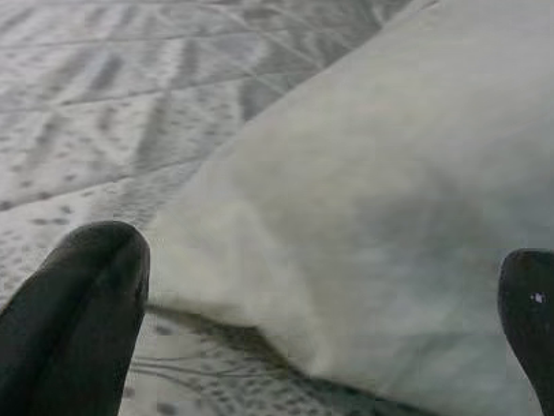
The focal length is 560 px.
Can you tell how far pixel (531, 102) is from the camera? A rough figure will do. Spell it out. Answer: Twenty centimetres.
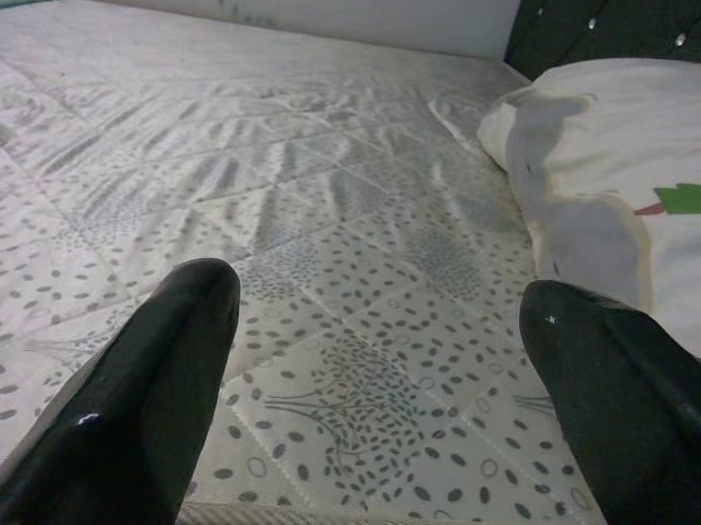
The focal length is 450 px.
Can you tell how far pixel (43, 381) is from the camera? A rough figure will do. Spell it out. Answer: Twenty-five centimetres.
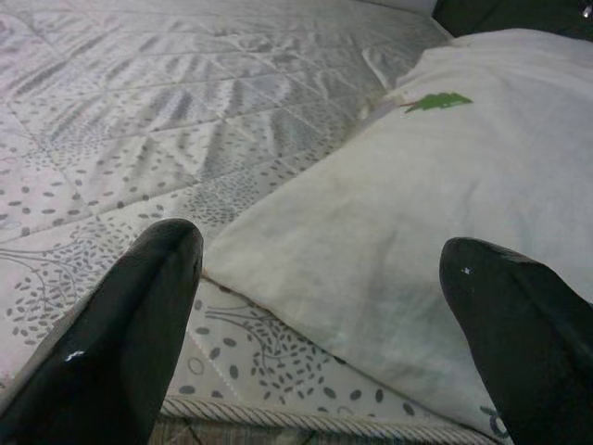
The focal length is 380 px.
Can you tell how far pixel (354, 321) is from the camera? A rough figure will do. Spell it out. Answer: Twenty-four centimetres.
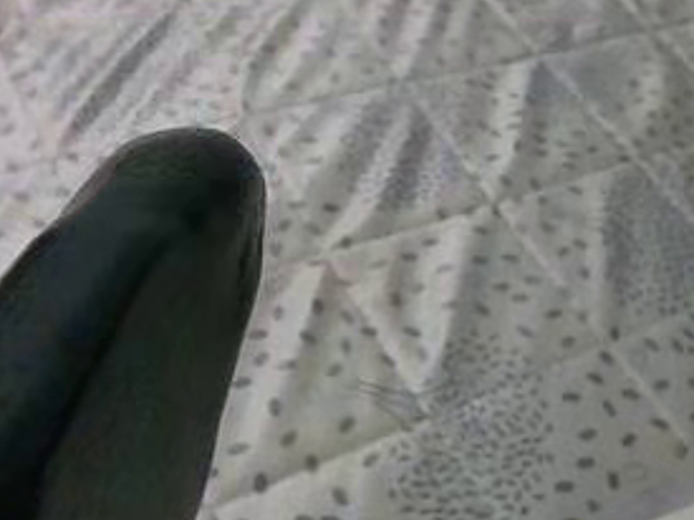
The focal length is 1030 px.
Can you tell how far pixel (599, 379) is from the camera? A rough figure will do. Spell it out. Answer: Forty-eight centimetres.
